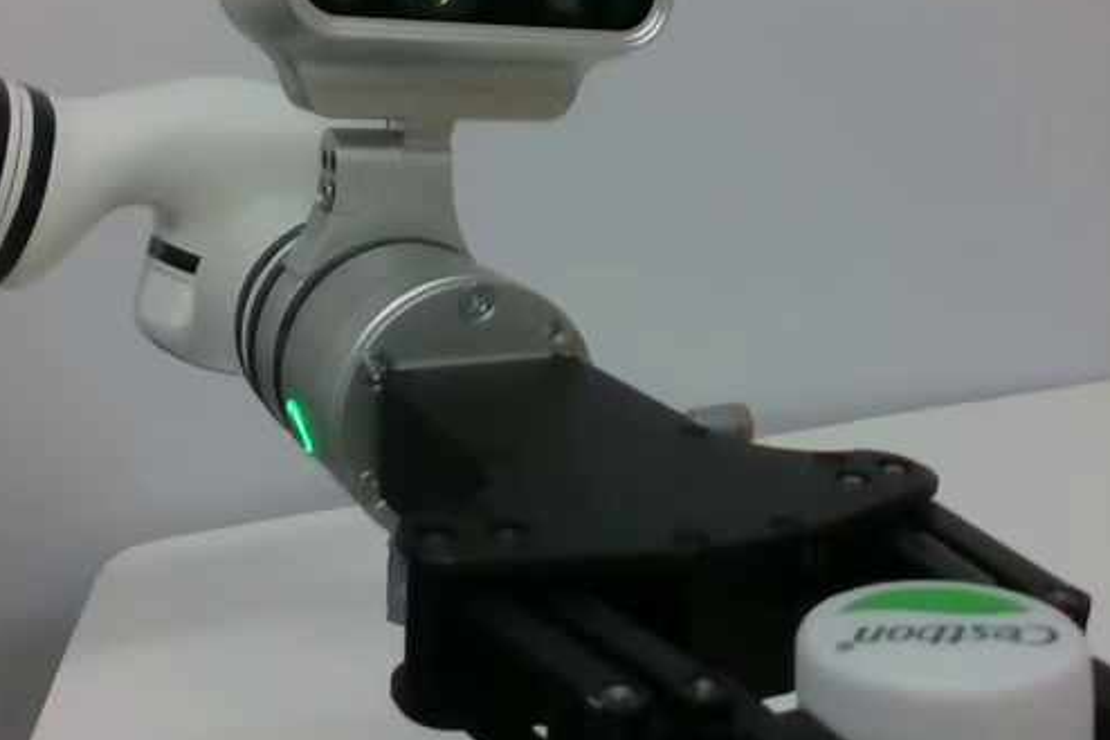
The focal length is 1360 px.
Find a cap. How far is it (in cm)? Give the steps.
Position in the image: (958, 687)
Endpoints: (803, 707), (1093, 707)
Span in pixels = 1093 - 803 = 290 px
True span ≈ 3.1 cm
Depth = focal length · true span / span in pixels = 1360 · 3.1 / 290 = 14.5 cm
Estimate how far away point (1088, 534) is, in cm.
63.5
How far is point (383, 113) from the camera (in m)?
0.284
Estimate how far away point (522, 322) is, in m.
0.274
